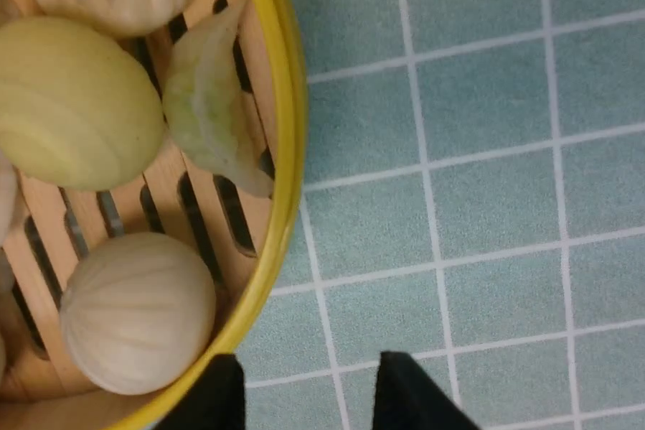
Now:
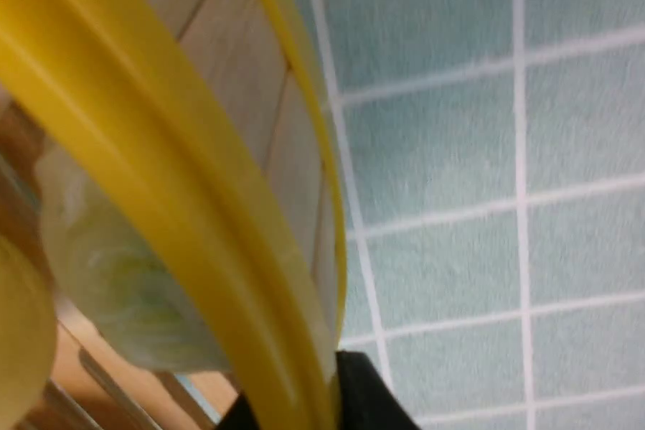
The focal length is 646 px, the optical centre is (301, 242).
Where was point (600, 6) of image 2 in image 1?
out of view
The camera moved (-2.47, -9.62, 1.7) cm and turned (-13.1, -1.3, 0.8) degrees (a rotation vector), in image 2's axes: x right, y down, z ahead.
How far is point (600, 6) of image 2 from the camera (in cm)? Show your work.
Match in image 1: out of view, so can't triangulate
Depth by eye ≈ 14.9 cm
